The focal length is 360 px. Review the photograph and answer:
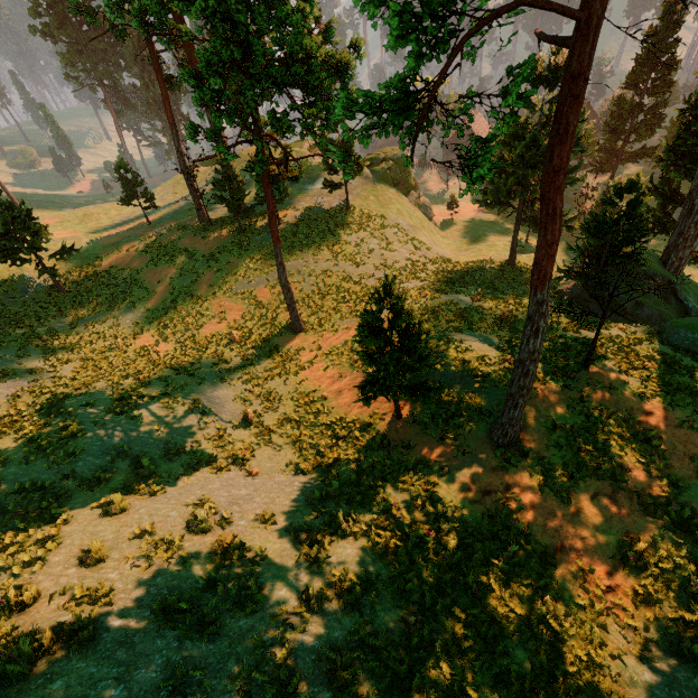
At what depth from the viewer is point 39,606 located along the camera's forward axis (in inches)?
273

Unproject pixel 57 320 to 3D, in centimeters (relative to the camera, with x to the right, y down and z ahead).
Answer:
(-2101, -203, 2573)

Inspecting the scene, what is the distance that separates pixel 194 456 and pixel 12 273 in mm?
27833

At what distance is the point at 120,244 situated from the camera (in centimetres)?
3337

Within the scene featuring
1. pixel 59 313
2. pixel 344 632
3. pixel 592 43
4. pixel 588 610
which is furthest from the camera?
pixel 59 313

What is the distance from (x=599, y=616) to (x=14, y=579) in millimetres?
12780

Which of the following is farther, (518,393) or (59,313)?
(59,313)

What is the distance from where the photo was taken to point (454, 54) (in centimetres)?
612

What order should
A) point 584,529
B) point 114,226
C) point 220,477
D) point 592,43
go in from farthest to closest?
point 114,226 → point 220,477 → point 584,529 → point 592,43

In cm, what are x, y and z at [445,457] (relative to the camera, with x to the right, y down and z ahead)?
(328, 371, 1226)

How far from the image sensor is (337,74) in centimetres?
1442

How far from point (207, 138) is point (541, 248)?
13.8 m

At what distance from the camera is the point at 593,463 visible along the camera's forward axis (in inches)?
441

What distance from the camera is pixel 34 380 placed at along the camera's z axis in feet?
57.7

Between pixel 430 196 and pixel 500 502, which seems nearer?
pixel 500 502

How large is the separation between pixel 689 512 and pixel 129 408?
1904cm

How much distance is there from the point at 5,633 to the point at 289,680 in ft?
16.4

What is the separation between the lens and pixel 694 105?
24.6m

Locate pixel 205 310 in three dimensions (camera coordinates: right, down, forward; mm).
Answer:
(-10390, -2763, 25878)

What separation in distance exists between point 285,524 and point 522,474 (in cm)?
732

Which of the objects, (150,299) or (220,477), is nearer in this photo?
(220,477)

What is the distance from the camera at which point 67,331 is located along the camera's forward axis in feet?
80.2

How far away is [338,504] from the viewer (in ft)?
36.2
